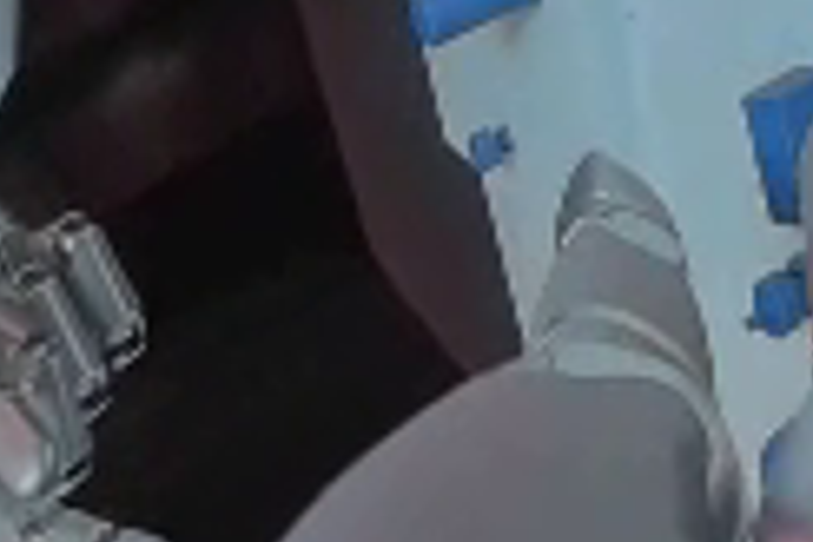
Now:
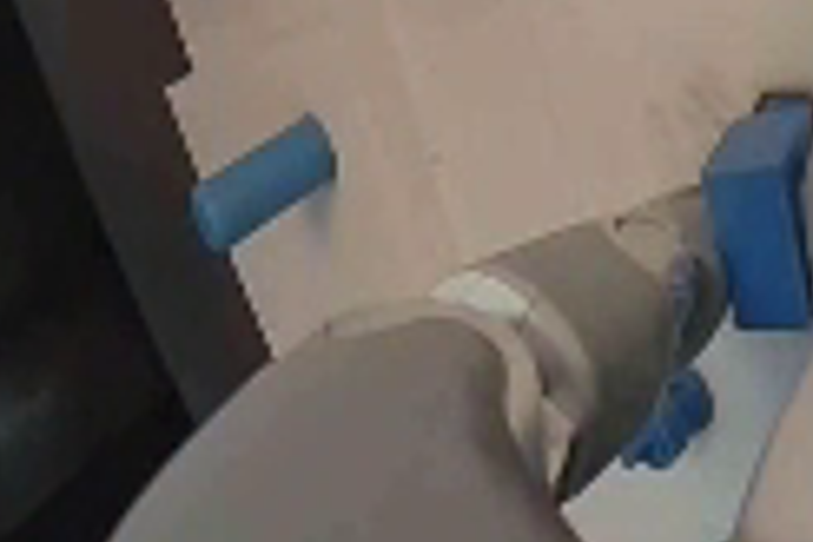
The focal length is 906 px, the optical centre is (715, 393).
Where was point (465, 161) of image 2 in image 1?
[653, 30]
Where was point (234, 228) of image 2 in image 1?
[437, 31]
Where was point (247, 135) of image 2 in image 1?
out of view
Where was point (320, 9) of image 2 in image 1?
out of view
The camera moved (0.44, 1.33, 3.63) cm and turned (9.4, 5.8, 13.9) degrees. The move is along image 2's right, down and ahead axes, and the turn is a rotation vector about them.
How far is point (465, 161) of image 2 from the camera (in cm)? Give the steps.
In image 1: (653, 30)
Lens distortion: too large to triangulate
Depth by eye ~ 20.5 cm
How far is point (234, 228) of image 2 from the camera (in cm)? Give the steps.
In image 1: (437, 31)
Lens distortion: too large to triangulate
Depth by eye ~ 20.4 cm
